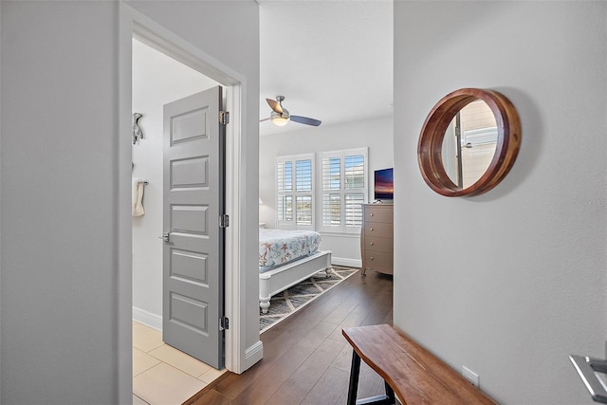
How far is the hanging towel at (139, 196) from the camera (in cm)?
264.8
